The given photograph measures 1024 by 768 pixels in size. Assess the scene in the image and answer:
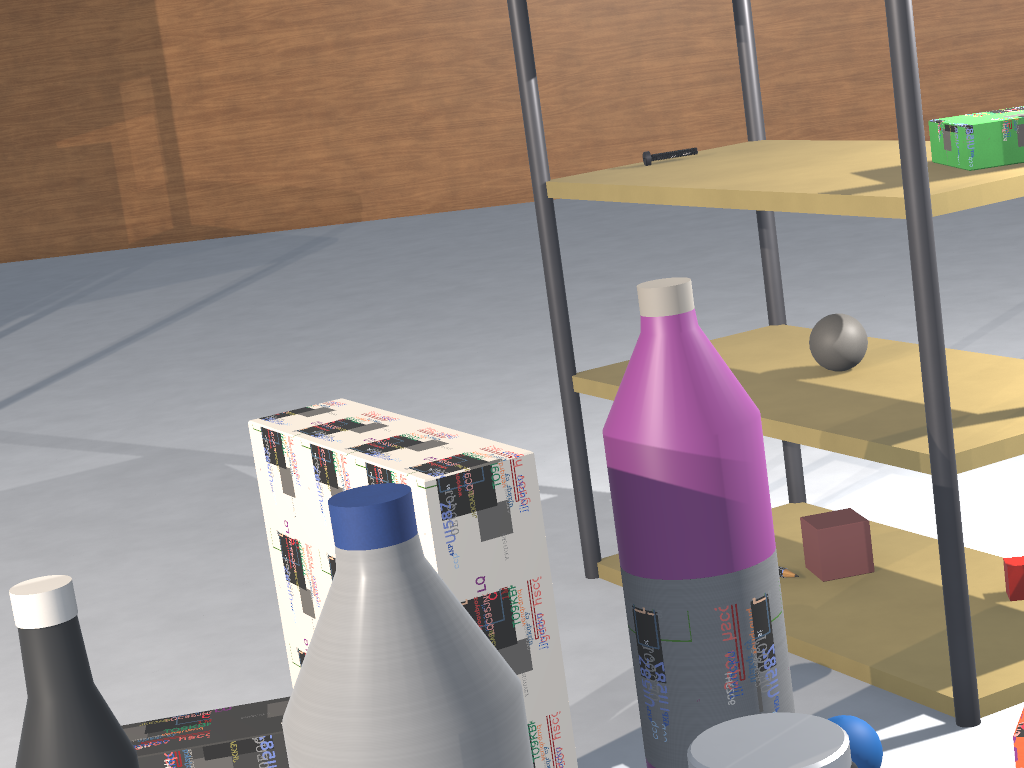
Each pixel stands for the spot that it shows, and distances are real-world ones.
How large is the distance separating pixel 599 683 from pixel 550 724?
0.526m

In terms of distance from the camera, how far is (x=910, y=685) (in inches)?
49.35

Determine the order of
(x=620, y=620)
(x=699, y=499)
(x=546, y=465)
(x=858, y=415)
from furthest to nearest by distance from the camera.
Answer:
1. (x=546, y=465)
2. (x=620, y=620)
3. (x=858, y=415)
4. (x=699, y=499)

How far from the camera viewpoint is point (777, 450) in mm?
1930

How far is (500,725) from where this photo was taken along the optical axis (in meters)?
0.687

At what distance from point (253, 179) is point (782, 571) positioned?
3232 millimetres

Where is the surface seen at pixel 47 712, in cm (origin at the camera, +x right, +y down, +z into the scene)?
(-22.3, 15.7, 93.8)

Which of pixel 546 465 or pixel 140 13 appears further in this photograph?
pixel 140 13

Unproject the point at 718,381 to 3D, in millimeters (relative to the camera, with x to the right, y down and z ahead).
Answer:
(112, -1, 1059)

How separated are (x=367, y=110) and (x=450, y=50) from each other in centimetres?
23.9

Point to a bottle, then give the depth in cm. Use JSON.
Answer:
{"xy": [693, 533], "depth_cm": 105.4}

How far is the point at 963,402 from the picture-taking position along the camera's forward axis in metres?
1.302

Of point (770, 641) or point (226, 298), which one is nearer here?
point (770, 641)

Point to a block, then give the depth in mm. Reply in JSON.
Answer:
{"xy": [837, 544], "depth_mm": 1469}

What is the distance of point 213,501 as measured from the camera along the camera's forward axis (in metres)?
2.047

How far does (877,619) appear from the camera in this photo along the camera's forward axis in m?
1.376

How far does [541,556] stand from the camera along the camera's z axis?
32.75 inches

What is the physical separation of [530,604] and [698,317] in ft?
6.247

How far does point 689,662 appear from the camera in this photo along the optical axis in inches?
42.15
